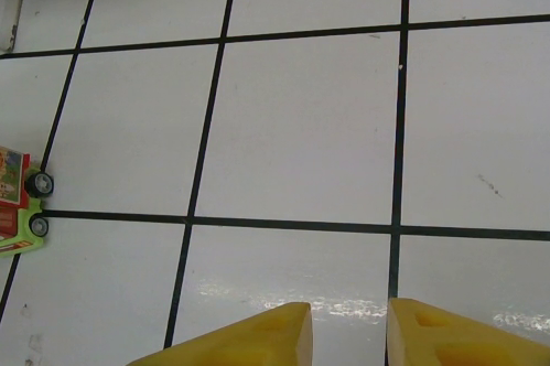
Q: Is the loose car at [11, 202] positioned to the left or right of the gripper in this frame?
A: Left.
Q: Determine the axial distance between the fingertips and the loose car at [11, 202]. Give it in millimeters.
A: 113 mm.
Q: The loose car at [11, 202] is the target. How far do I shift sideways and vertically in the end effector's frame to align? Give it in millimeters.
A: Left by 164 mm, then down by 40 mm.
